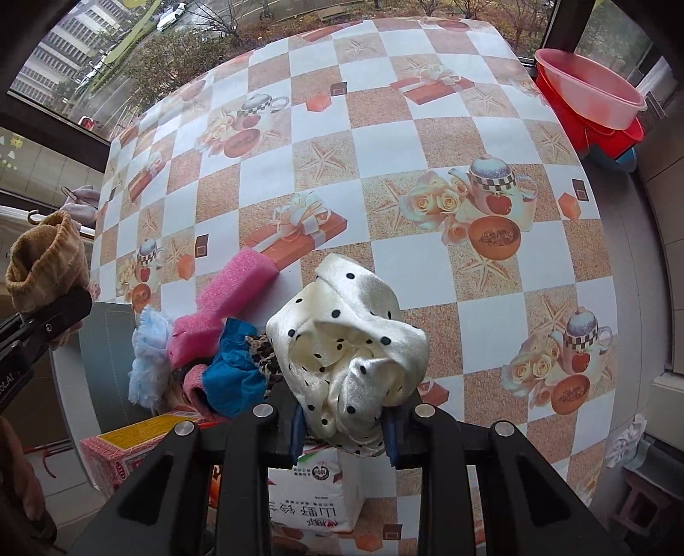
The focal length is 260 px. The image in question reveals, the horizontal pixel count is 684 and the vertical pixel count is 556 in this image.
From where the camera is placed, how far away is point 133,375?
0.225 meters

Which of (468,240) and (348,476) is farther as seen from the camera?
(468,240)

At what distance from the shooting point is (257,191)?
254 mm

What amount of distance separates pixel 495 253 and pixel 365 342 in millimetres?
183

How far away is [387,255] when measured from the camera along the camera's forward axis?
22.2 cm

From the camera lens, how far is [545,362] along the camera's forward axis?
18.4 cm

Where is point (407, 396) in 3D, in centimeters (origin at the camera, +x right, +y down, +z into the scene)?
(2.1, 3.4, 8.1)

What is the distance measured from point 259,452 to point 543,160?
32.6 cm

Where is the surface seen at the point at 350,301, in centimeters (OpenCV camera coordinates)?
(0.2, 0.3, 8.6)

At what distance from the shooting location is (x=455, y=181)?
0.214 meters

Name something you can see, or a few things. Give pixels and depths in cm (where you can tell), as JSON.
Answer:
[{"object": "pink foam block", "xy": [227, 299], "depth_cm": 20.3}, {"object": "pale blue puff", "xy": [148, 354], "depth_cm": 20.3}, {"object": "cream satin scrunchie", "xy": [348, 341], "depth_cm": 8.1}, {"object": "pink basin", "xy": [593, 91]}]

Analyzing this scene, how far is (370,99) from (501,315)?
0.855ft

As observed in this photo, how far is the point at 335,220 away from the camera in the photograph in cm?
23.4

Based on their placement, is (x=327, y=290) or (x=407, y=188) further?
(x=407, y=188)

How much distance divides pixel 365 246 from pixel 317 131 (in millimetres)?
143

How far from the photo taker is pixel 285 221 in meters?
0.244

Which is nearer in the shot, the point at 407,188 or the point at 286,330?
the point at 286,330

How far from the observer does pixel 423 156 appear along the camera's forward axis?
22.2 centimetres
